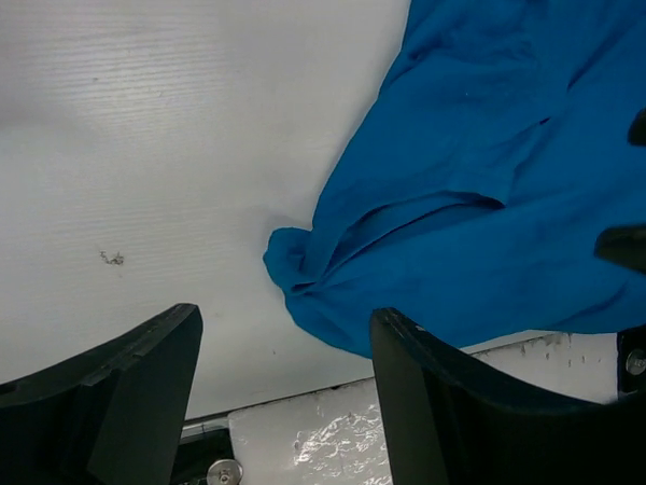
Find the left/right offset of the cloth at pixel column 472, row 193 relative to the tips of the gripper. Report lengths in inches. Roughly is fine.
I'd say 6 inches right.

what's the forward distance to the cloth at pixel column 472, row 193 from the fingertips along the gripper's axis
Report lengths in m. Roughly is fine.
0.18 metres or so.

